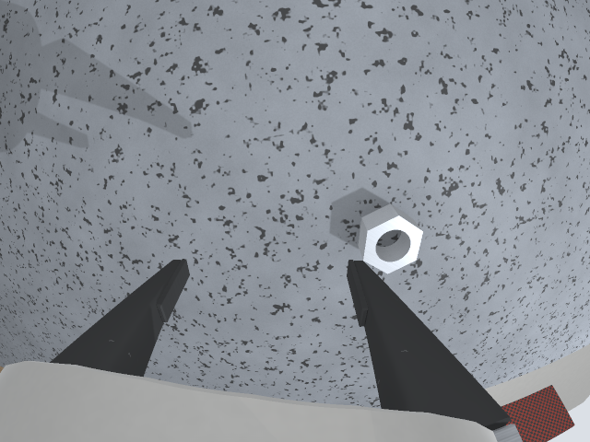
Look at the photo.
Depth-wise, which is further back, the surface at (461, 52) or the surface at (286, 308)?
A: the surface at (286, 308)
B: the surface at (461, 52)
A
Between the surface at (301, 389) and the nut near (393, 251), which is further from where the shot was taken?
A: the surface at (301, 389)
B: the nut near (393, 251)
A
Does the gap between the lens and the surface at (397, 197) exceed 4.6 inches?
A: Yes
B: No
A
Answer this for the image: the surface at (542, 256) closer to the camera than the surface at (230, 161)?
A: Yes
B: No
B
Can you tell how far the surface at (336, 87) is from the camera?
A: 5.3 inches
B: 2.8 inches
C: 1.5 inches
A
